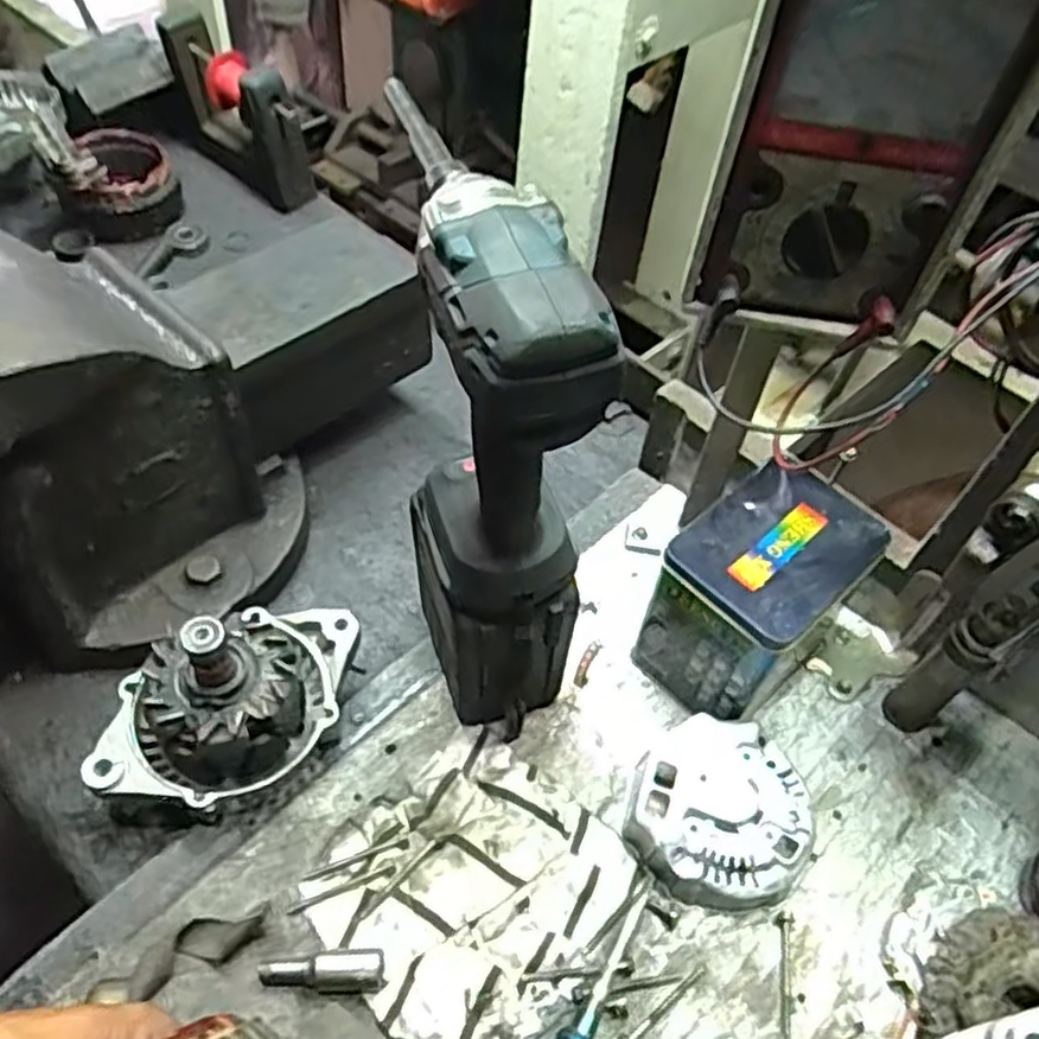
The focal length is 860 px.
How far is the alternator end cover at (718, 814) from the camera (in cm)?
53.1
